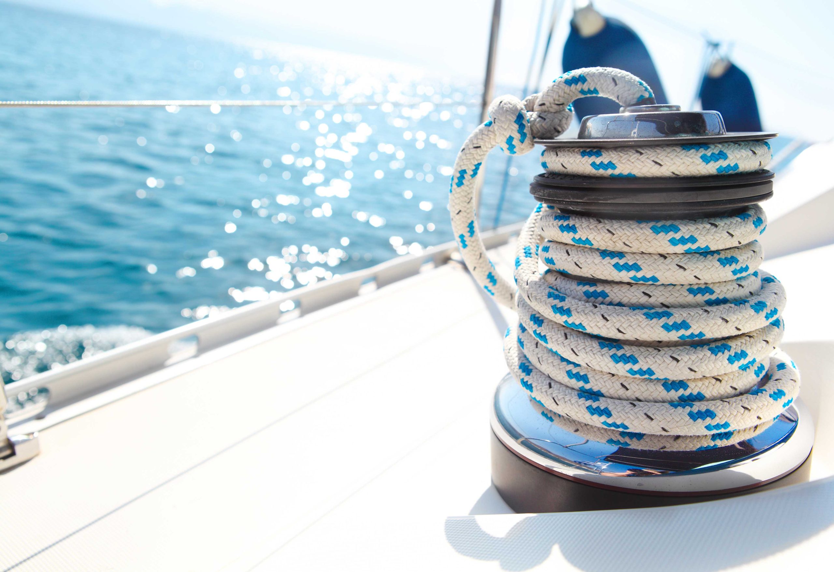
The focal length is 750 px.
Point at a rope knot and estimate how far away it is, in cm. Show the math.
Pixel: (510, 125)
Edges: (500, 97), (521, 154)
Size in pixels = sqrt((521 - 500)**2 + (154 - 97)**2) = 61 px
Physical size ~ 3.3 cm
Depth = focal length * physical size / size in pixels = 750 * 3.3 / 61 = 40.6 cm
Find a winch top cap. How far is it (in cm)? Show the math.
Pixel: (654, 128)
Edges: (535, 142), (776, 133)
Size in pixels = sqrt((776 - 535)**2 + (142 - 133)**2) = 241 px
Physical size ~ 10.9 cm
Depth = focal length * physical size / size in pixels = 750 * 10.9 / 241 = 33.9 cm
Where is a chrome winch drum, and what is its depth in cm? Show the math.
Pixel: (617, 468)
Edges: (624, 505), (664, 105)
Size in pixels = sqrt((664 - 624)**2 + (505 - 105)**2) = 402 px
Physical size ~ 18.9 cm
Depth = focal length * physical size / size in pixels = 750 * 18.9 / 402 = 35.3 cm
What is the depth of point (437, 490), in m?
0.442
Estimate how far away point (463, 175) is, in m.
0.441
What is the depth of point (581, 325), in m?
0.355
